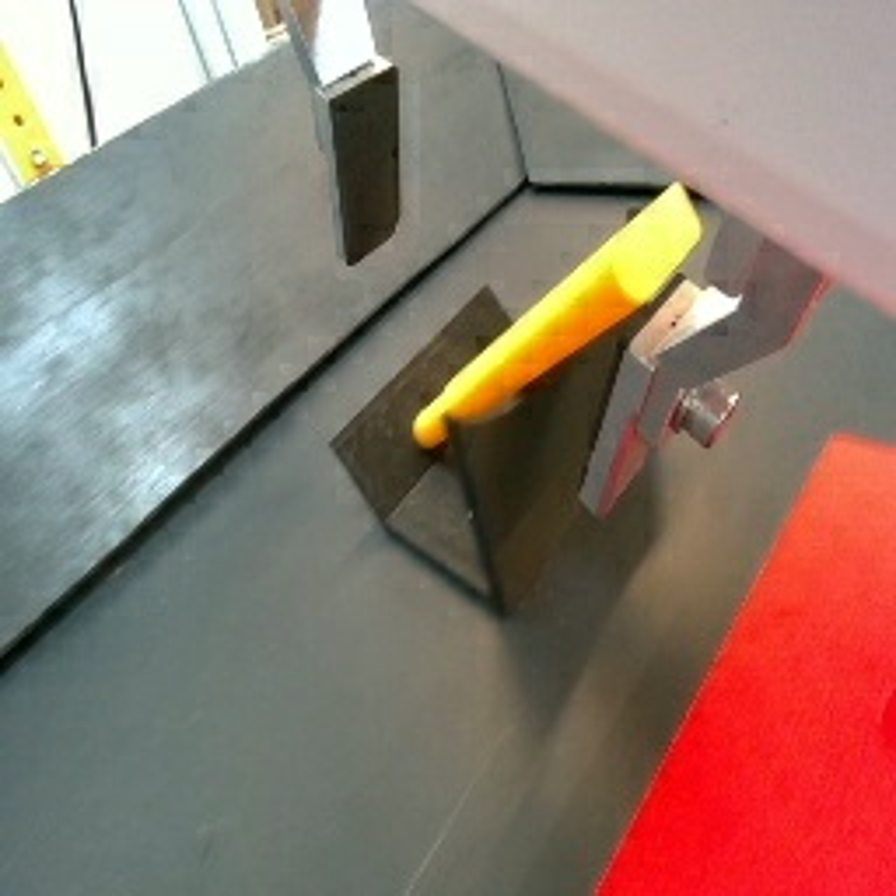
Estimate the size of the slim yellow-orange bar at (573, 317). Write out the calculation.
Real span ≈ 15.0 cm
Opposite edges: (426, 447), (695, 211)
Span in the image = √((695 − 426)² + (447 − 211)²) = 358 px
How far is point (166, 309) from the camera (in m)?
0.375
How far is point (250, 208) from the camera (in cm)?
41.2
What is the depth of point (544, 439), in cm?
21.3
